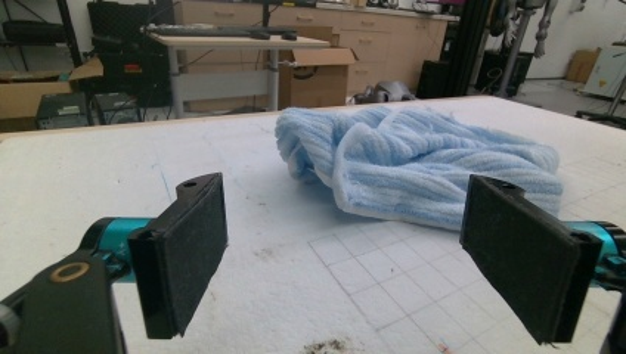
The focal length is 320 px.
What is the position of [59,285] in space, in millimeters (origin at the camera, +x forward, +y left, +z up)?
(57, 45, -19)

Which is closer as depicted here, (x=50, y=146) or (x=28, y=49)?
(x=50, y=146)

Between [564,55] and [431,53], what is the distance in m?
2.211

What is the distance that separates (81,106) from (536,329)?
1655 mm

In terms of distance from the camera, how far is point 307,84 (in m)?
2.459

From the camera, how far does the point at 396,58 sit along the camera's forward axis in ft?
10.037

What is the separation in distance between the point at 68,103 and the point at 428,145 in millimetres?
1589

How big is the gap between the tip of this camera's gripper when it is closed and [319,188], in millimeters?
159

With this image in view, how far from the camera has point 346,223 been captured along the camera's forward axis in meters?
0.229

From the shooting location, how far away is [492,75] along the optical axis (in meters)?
3.360

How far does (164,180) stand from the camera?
0.868 feet

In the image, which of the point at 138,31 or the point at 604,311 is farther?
the point at 138,31

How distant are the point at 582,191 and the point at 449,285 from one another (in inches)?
8.72

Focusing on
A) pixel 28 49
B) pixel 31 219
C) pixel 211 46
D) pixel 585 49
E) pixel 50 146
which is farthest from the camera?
pixel 585 49

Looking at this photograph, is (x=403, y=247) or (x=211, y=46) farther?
(x=211, y=46)

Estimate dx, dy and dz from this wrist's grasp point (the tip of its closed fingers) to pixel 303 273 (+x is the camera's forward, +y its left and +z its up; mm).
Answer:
(68, 15, -47)

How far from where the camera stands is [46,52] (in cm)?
229.7

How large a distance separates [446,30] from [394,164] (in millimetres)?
3495

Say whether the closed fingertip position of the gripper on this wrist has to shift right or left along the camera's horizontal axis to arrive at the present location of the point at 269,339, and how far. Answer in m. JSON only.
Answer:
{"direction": "left", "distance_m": 0.029}

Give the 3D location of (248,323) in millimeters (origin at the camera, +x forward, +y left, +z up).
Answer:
(151, 30, -69)

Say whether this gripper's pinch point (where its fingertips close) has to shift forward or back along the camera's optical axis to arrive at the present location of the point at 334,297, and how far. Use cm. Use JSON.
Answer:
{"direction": "forward", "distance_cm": 5.5}

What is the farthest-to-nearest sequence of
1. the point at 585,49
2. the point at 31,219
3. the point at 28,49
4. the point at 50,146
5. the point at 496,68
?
the point at 585,49, the point at 496,68, the point at 28,49, the point at 50,146, the point at 31,219

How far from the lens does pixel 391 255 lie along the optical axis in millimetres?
201

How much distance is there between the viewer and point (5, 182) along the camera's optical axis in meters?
0.245

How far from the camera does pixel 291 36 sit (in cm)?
159.0

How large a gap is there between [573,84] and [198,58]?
4427mm

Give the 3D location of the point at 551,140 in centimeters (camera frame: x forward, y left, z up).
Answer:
(43.5, -32.6, 5.0)
